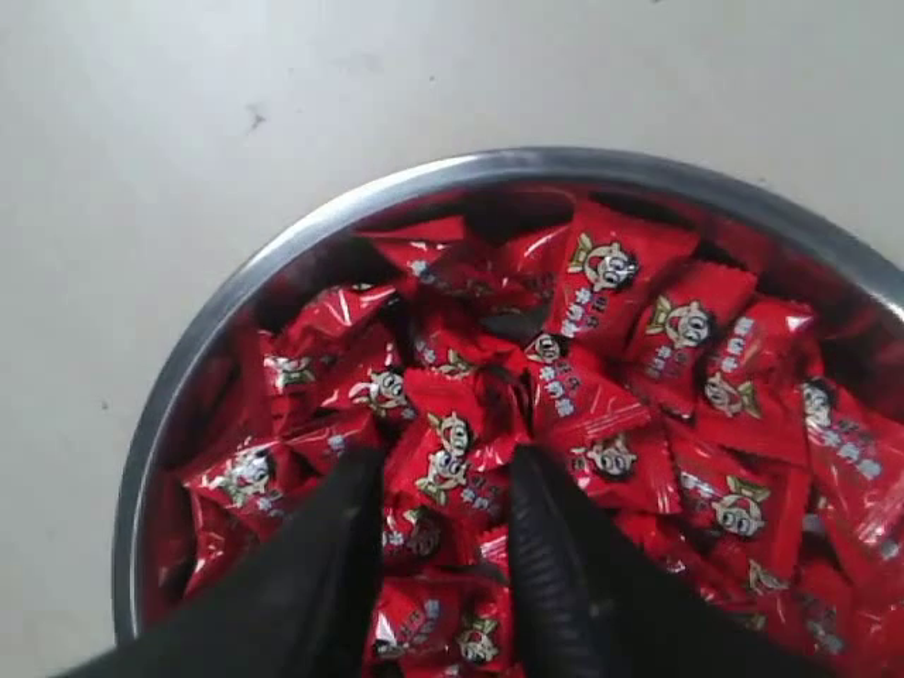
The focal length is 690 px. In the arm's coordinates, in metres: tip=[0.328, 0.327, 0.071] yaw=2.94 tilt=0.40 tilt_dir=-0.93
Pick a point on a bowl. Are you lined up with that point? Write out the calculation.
Bowl: pixel (519, 189)
Where the gripper would land: (515, 412)
Offset right in the picture ≈ 0.000 m
Offset up in the picture ≈ 0.057 m
Picture right, in the arm's axes = (cos(yaw), sin(yaw)) = (cos(2.94), sin(2.94)) = (-0.980, 0.200)
Picture up, in the arm's axes = (-sin(yaw), cos(yaw)) = (-0.200, -0.980)
Move = offset right · picture right + offset up · picture up = 0.000 · (-0.980, 0.200) + 0.057 · (-0.200, -0.980) = (-0.011, -0.056) m
New position = tip + move = (0.328, 0.327) + (-0.011, -0.056) = (0.317, 0.271) m
Length of the move = √((-0.011)² + (-0.056)²) = 0.057 m
Lined up (within 0.02 m)? 0.057 ≥ 0.02, so no
